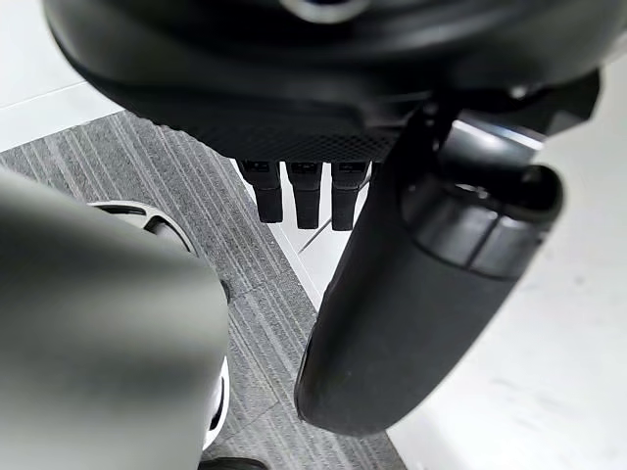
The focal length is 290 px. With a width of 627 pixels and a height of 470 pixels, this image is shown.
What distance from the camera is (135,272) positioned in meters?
0.10

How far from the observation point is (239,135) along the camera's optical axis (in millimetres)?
66

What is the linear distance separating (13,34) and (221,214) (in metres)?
0.37

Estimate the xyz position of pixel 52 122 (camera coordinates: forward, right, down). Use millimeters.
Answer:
(511, -487, -225)

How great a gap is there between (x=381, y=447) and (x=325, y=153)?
668 mm

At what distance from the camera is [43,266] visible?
3.02 inches

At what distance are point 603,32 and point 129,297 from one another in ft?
0.43

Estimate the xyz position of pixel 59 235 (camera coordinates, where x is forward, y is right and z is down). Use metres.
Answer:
(0.085, -0.078, -0.004)

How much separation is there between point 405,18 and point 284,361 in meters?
0.59

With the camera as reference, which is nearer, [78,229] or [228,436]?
[78,229]

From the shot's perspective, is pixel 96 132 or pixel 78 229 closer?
pixel 78 229

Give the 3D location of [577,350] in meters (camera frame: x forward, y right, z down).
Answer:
(0.134, 0.116, 0.046)

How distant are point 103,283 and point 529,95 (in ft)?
0.37

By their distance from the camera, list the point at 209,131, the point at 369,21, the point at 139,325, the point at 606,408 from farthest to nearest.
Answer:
1. the point at 606,408
2. the point at 139,325
3. the point at 209,131
4. the point at 369,21

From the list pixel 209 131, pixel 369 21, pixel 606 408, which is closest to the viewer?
pixel 369 21

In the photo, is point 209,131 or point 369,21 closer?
point 369,21

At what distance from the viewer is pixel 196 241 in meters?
0.57

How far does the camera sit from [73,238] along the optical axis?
0.288 feet

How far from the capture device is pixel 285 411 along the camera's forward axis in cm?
55.1

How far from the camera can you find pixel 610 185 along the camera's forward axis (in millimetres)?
94

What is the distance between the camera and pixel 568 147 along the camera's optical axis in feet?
0.33

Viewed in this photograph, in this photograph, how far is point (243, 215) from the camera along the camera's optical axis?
605mm

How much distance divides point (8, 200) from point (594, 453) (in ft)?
0.91
